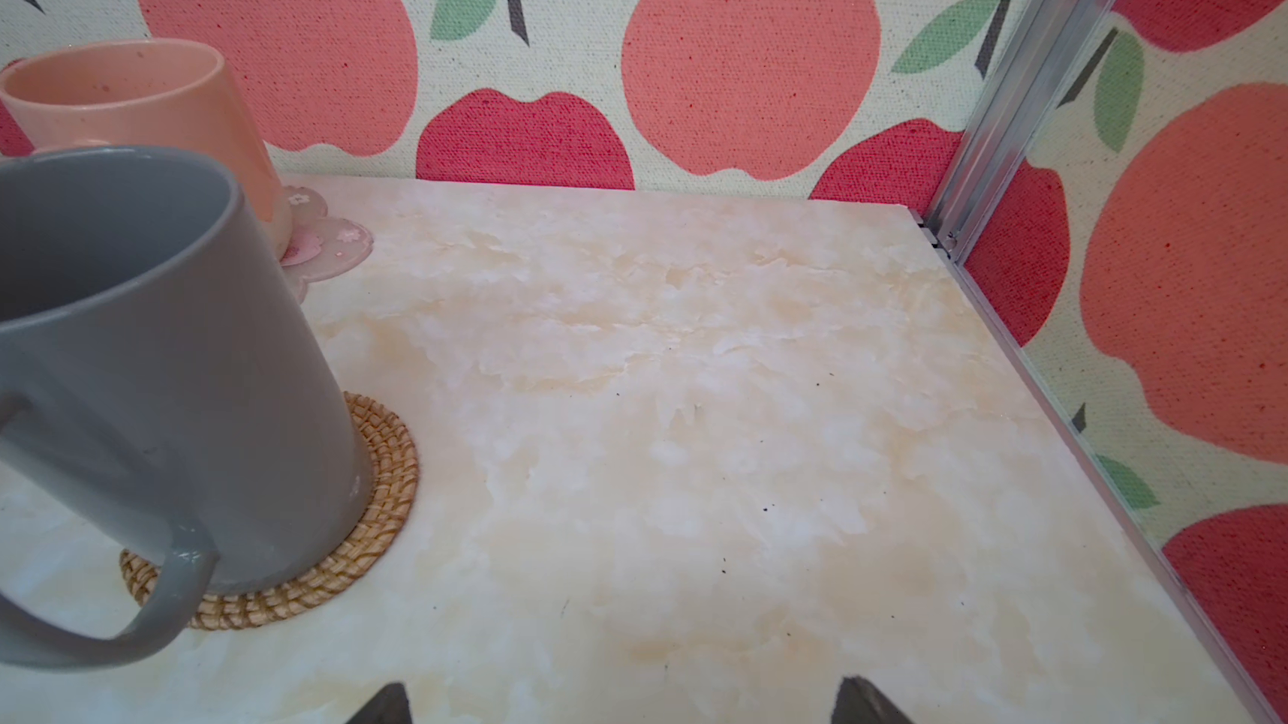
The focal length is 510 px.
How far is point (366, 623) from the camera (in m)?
0.183
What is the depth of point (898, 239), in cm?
36.9
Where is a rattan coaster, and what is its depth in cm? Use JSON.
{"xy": [228, 611], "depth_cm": 17.9}
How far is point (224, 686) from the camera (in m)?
0.169
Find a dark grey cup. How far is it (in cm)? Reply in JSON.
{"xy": [108, 349], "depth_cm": 10.8}
